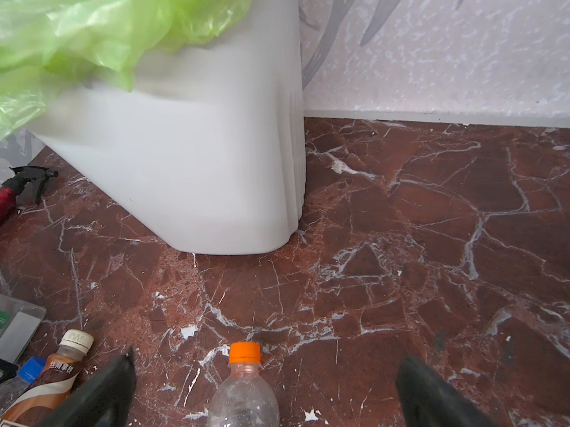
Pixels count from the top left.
1. Say which is nearer to the lens: the surface at (276, 241) or the orange-capped bottle at (243, 408).
A: the surface at (276, 241) B: the orange-capped bottle at (243, 408)
B: the orange-capped bottle at (243, 408)
2. Identify the one closer to the camera: the surface at (75, 257) or the surface at (200, 35).
A: the surface at (75, 257) B: the surface at (200, 35)
B: the surface at (200, 35)
3. Is it the surface at (267, 126) or the surface at (304, 73) that's closer to the camera?
A: the surface at (267, 126) B: the surface at (304, 73)
A: the surface at (267, 126)
4. depth check: the surface at (307, 35) vs the surface at (336, 372), which is farther
A: the surface at (307, 35) B: the surface at (336, 372)
A: the surface at (307, 35)
